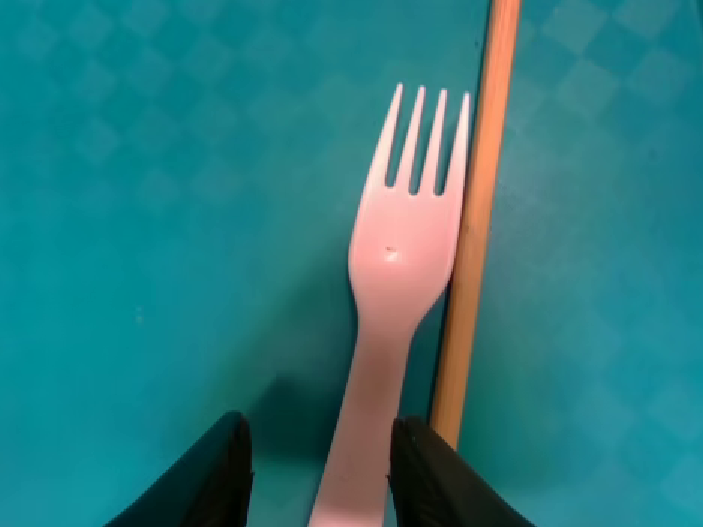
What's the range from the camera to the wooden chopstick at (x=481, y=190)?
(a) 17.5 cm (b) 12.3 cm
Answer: (b)
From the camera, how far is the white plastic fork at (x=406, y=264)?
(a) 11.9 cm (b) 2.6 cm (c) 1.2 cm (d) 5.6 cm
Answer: (a)
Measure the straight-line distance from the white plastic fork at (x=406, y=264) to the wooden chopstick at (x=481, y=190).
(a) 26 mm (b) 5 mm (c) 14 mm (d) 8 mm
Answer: (a)
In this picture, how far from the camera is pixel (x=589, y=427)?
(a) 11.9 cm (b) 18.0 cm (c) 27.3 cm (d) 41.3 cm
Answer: (a)
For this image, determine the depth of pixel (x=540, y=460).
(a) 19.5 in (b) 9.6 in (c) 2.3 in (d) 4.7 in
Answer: (d)
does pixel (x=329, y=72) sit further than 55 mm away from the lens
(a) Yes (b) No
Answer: (a)
